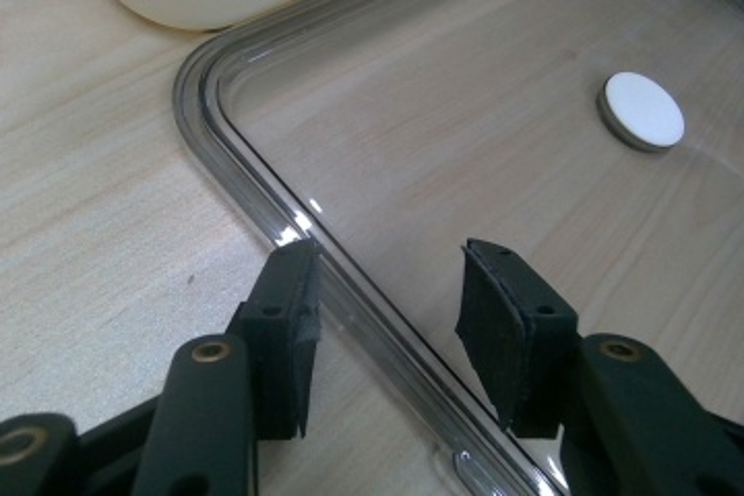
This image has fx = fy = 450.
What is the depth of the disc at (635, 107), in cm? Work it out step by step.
Actual size ≈ 3.6 cm
Opposite edges: (607, 79), (674, 146)
Apparent size = sqrt((674 - 607)^2 + (146 - 79)^2) = 95 px
Distance = focal length * actual size / apparent size = 450 * 3.6 / 95 = 17.1 cm
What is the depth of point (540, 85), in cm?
17.4
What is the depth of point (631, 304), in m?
0.142
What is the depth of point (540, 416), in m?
0.074
